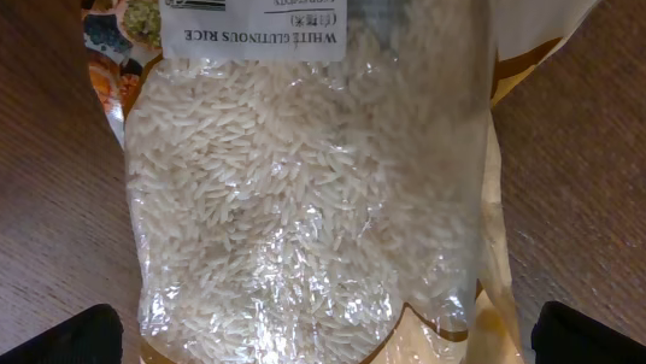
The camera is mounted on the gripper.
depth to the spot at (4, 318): 14 centimetres
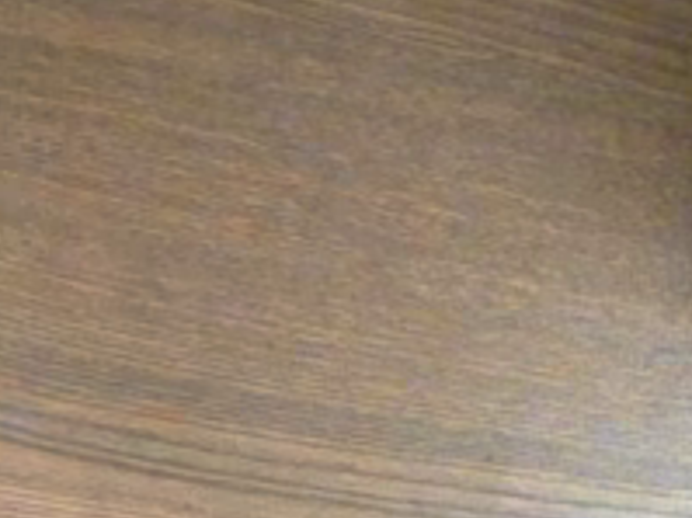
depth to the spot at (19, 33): 37 centimetres
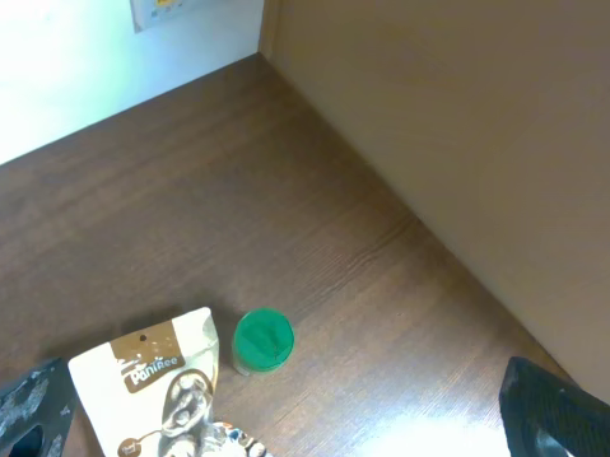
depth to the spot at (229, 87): 71 centimetres
